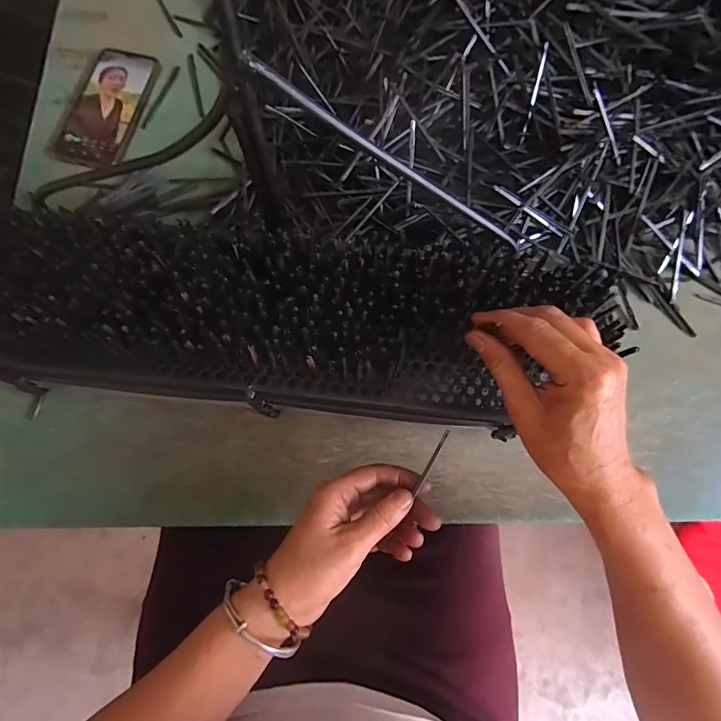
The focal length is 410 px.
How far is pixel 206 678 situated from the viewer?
10.01 inches

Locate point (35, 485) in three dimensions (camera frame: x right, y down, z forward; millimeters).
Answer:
(-312, 120, 396)

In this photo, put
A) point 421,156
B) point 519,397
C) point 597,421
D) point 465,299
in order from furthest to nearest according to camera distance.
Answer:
point 421,156 → point 465,299 → point 519,397 → point 597,421

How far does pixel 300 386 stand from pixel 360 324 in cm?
7.2

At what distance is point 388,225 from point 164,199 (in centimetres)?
25.9

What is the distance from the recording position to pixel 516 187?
0.430 meters

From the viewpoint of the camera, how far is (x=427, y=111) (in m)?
0.443

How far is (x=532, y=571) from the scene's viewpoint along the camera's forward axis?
91.6cm

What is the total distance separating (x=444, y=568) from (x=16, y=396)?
0.458 metres

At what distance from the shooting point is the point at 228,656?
0.258m

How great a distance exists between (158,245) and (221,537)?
33.9cm

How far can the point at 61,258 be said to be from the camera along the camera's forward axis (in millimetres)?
324

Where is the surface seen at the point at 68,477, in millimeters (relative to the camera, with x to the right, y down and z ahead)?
(-281, 112, 397)

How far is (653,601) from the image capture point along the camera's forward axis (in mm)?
230

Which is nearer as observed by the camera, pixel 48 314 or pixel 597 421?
pixel 597 421

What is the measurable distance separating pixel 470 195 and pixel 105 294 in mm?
349

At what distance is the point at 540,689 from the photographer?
2.891 ft

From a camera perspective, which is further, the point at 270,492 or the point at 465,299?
the point at 270,492

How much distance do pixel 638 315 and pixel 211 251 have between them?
42.9 centimetres

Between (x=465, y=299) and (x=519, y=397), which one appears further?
(x=465, y=299)

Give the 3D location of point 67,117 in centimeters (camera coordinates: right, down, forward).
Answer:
(-35.0, -29.0, 49.4)

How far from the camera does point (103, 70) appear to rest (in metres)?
0.498

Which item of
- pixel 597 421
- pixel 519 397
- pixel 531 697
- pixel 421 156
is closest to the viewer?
pixel 597 421
